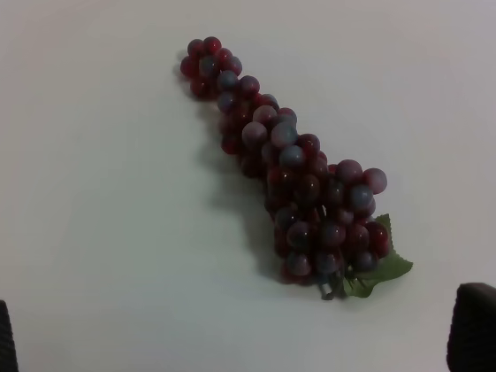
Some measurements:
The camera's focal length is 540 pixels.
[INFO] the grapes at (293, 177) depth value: 372 millimeters.
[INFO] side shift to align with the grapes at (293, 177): Right: 53 millimeters.
